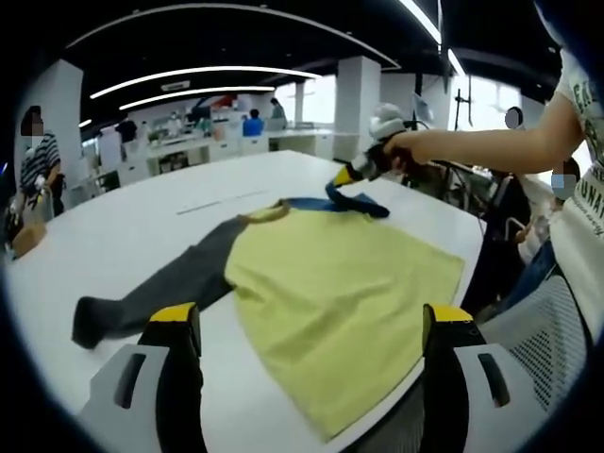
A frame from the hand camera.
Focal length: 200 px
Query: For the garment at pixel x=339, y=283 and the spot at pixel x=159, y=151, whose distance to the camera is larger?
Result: The spot at pixel x=159, y=151, by depth.
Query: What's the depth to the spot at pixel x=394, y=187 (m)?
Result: Depth: 0.684 meters.
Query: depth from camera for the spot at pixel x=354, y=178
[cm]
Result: 37.9 centimeters or so.
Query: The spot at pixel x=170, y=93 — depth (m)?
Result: Somewhere near 4.060 meters.
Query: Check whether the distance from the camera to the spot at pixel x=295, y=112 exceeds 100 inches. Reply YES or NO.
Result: YES
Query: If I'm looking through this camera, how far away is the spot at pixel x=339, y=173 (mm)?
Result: Close to 395 millimeters.
